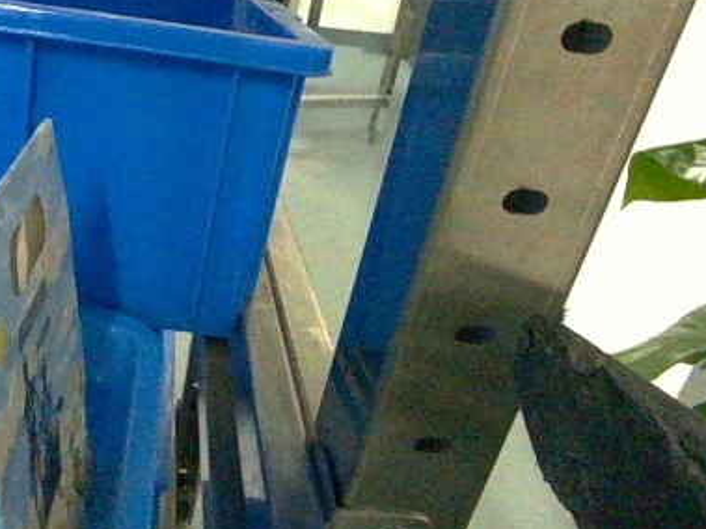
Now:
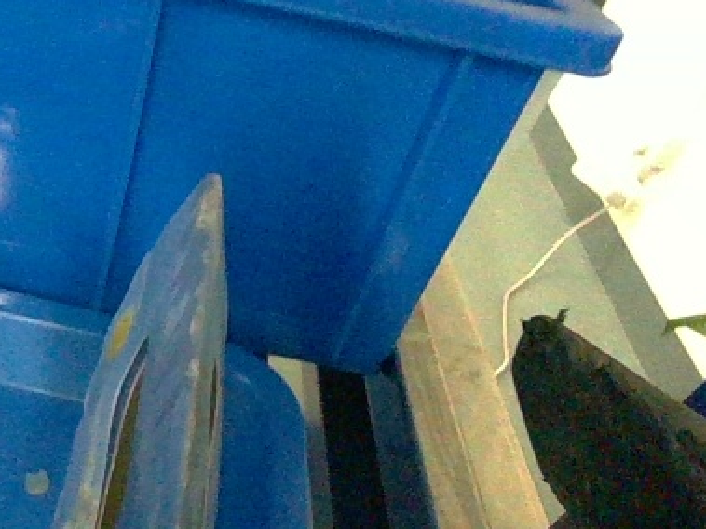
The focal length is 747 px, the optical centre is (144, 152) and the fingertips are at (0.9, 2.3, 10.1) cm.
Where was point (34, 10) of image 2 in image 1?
out of view
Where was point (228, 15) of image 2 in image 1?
[78, 57]
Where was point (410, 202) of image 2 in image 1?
[227, 182]
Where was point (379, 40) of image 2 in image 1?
[182, 66]
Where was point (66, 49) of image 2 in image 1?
out of view
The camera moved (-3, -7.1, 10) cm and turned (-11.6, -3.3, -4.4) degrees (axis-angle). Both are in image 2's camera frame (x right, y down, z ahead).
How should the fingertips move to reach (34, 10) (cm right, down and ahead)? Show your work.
Match in image 1: out of view, so can't triangulate
Estimated depth ≈ 23.5 cm
Right of the camera = (x - centre x) × depth / focal length = (34 - 144) × 23.5 / 747 = -3.5 cm
Down from the camera = (y - centre y) × depth / focal length = (10 - 152) × 23.5 / 747 = -4.5 cm
Offset = (right, down, depth) - fingertips = (-3.5, -4.5, 23.5) - (0.9, 2.3, 10.1) = (-4.4, -6.8, 13.4) cm
Between the fingers? no
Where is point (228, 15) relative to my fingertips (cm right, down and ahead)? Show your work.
Match in image 1: (78, 57)
Lens distortion: small
Without the rotation = (78, 57) rotated by (11.6, 3.3, 4.4) degrees = (133, -106)
Parallax in y = -106 - 15 = -121 px
Pixels from centre = -106 - 152 = -258 px
Depth = (focal length × move down - pixels from centre × move ahead) / parallax = (747 × (-7.1) - (-258) × 10) / (-121) = (-5303.7 - (-2580)) / (-121) = -2723.7 / (-121) = 22.5 cm
Right of the camera = (x - centre x) × depth / focal length = (228 - 144) × 22.5 / 747 = 2.5 cm
Down from the camera = (y - centre y) × depth / focal length = (15 - 152) × 22.5 / 747 = -4.1 cm
Offset = (right, down, depth) - fingertips = (2.5, -4.1, 22.5) - (0.9, 2.3, 10.1) = (1.6, -6.4, 12.4) cm
Between the fingers? no
